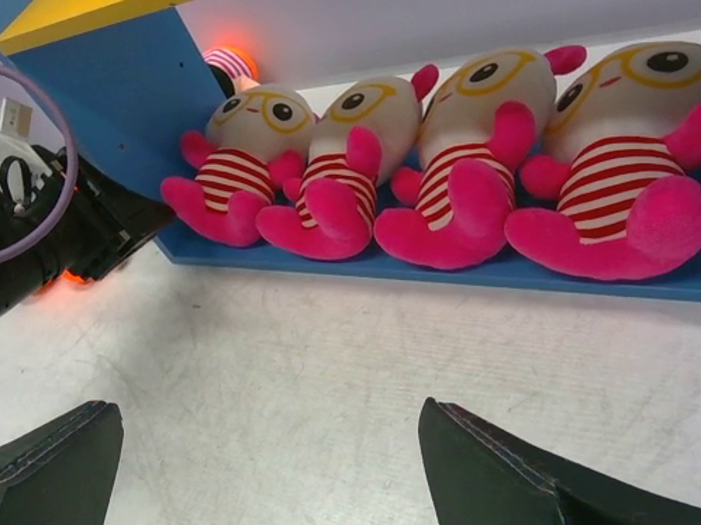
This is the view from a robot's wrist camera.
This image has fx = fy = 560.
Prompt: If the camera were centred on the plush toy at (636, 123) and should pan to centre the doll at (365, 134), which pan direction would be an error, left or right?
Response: right

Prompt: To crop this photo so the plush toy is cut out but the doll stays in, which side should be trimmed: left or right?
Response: right

